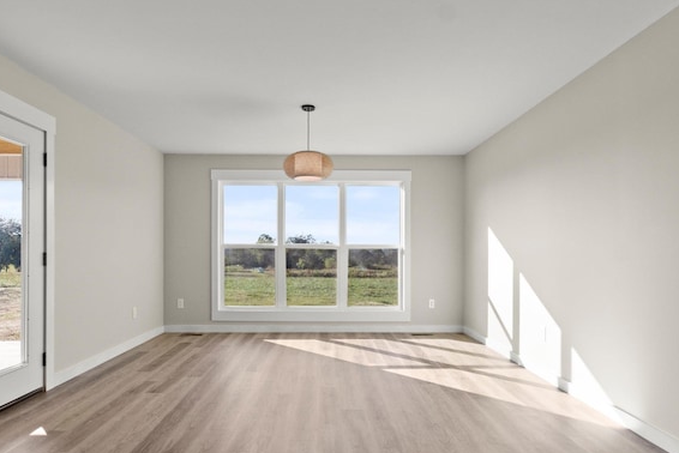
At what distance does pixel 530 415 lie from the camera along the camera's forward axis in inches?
128

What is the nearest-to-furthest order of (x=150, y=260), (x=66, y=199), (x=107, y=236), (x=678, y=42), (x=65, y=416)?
(x=678, y=42), (x=65, y=416), (x=66, y=199), (x=107, y=236), (x=150, y=260)

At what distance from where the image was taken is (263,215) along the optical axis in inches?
263

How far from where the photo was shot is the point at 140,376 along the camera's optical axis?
415 centimetres

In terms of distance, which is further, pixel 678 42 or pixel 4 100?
pixel 4 100

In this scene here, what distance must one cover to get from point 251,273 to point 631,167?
499 cm

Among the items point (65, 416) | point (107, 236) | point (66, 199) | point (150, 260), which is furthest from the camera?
point (150, 260)

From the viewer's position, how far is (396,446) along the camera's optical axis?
270 centimetres

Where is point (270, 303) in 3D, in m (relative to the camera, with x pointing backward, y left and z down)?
(-6.62, 1.02, 1.15)

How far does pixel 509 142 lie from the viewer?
16.5 feet

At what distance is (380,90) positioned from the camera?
396 cm

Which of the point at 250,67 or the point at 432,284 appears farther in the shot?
the point at 432,284

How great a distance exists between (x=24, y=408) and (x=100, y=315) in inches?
54.8

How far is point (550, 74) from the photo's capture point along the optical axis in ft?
11.9

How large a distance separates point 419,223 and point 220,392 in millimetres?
3877

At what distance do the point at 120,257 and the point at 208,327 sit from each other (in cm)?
185

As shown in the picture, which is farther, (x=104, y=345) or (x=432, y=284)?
(x=432, y=284)

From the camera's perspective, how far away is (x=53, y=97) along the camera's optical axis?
12.8 ft

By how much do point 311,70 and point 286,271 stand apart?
3676 mm

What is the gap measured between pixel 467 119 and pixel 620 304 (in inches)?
97.1

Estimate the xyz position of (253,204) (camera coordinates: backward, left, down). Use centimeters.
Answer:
(-672, 129, -33)

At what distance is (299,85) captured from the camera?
3.83 meters

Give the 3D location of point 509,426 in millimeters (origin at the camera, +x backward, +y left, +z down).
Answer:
(-3043, -1155, 1362)
